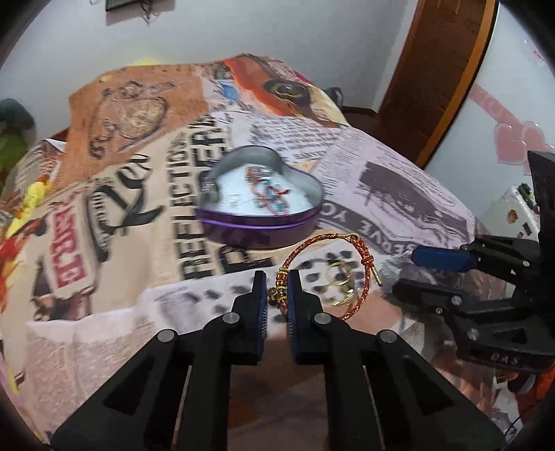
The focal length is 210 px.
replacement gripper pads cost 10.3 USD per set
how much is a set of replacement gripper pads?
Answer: A set of replacement gripper pads costs 10.3 USD.
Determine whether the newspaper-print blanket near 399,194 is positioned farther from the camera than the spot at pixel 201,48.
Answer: no
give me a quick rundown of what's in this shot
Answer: A black gripper is holding a reddish-brown beaded loop over a printed cloth, with a purple container holding more beaded strands behind it and a brown wooden piece of furniture at the upper right.
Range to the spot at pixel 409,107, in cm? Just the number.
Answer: 143.0
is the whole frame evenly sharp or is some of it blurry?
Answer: It's not evenly sharp, as the left side of the cloth looks noticeably blurred.
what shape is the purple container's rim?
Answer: The rim of the purple container is round.
